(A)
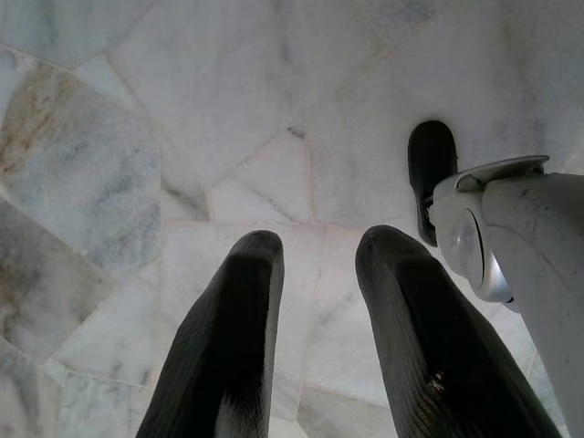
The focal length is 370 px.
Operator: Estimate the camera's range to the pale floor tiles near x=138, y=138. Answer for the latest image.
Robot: around 706mm
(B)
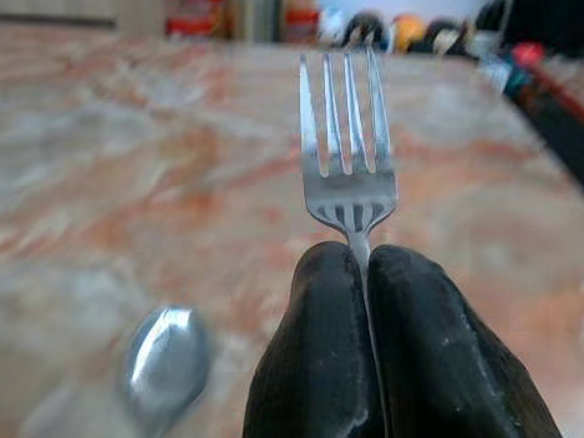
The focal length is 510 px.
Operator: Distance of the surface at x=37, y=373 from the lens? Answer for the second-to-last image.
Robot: around 899mm
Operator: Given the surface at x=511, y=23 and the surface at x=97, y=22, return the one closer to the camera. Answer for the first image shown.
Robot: the surface at x=511, y=23
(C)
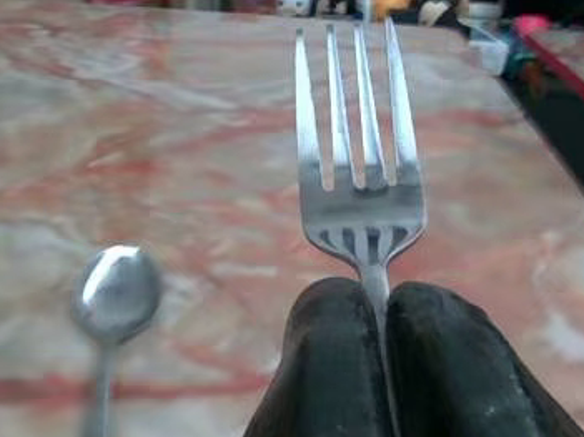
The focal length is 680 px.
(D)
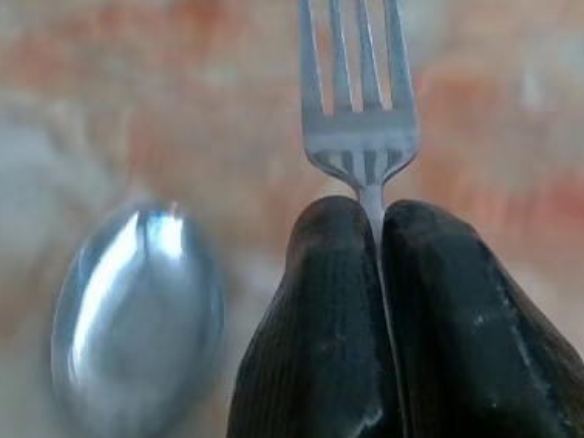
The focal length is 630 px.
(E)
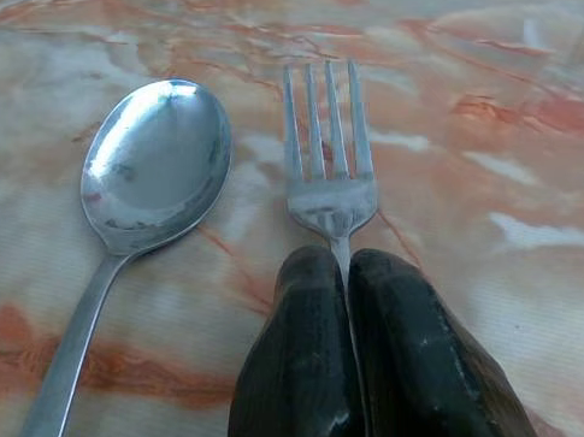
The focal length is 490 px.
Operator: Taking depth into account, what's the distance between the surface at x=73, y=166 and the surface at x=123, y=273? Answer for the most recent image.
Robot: around 49mm
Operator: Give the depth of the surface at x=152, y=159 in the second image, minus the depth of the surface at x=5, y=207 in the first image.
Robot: -382mm
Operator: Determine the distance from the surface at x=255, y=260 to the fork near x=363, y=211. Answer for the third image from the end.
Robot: around 247mm
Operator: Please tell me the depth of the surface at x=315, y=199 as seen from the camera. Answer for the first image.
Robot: around 656mm
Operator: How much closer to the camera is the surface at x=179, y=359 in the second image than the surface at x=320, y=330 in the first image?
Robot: 471mm
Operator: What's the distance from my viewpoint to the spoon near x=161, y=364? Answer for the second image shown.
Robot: around 229mm
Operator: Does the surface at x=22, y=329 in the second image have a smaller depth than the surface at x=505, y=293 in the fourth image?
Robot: no
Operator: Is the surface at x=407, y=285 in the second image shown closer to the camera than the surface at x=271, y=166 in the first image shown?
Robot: yes
